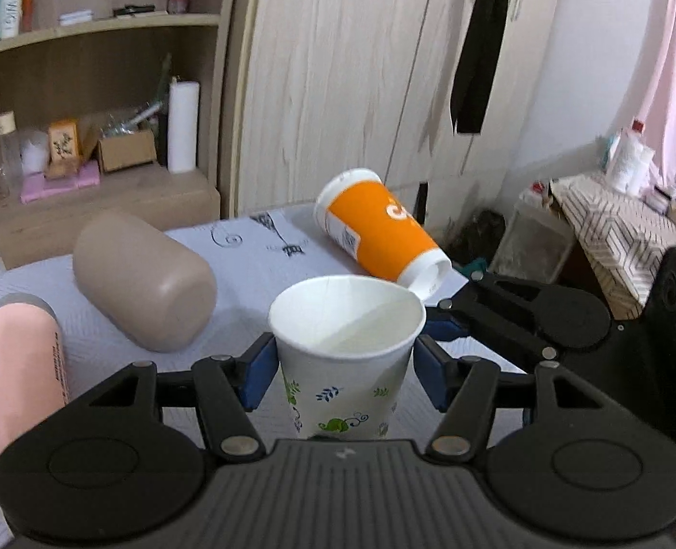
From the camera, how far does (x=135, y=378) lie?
0.08 meters

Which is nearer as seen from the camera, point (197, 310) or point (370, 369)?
point (370, 369)

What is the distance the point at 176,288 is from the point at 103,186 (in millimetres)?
529

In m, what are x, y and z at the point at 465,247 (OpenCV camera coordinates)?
(0.488, -0.104, 1.323)

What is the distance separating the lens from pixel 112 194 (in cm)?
55.9

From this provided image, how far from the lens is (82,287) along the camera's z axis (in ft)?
0.77

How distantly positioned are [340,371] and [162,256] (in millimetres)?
160

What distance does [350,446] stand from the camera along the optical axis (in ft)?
0.20

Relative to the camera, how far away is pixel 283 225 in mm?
416

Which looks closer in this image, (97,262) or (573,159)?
(97,262)

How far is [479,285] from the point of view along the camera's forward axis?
199 mm

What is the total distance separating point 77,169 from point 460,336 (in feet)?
2.40

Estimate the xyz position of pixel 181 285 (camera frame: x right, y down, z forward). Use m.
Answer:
(-0.100, 0.007, 0.216)

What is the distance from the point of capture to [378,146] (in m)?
0.79

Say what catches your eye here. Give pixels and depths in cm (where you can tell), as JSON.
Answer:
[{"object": "cluttered side table", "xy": [628, 230], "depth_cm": 51.1}, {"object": "patterned tablecloth", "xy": [252, 259], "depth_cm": 35.2}, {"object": "pink bottle", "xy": [25, 365]}]

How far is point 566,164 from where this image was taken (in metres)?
1.12

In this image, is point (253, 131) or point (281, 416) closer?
point (281, 416)

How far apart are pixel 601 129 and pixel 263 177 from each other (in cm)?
118.1
